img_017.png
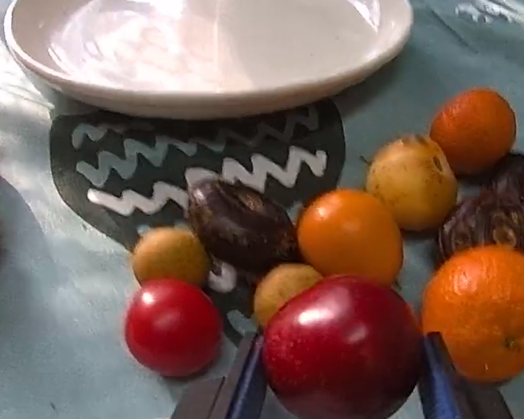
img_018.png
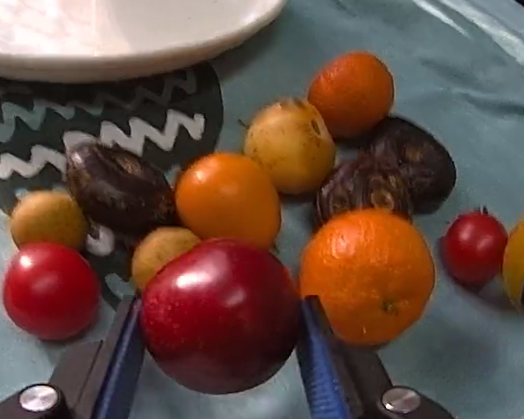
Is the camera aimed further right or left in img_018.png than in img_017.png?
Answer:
right
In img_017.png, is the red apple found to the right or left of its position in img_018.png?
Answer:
right
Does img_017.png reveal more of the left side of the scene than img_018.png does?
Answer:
yes
